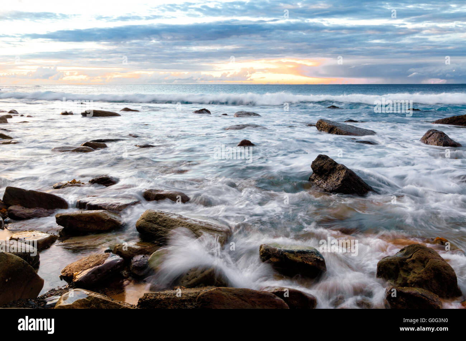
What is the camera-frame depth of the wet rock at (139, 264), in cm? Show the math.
Edge pixels: (139, 254), (139, 277)
Physical size across the view ≈ 24.5 cm
Size in the image = 277 − 254 = 23 px
Focal length ≈ 310 px
Depth = focal length × physical size ÷ size in the image = 310 × 24.5 ÷ 23 = 330.2 cm
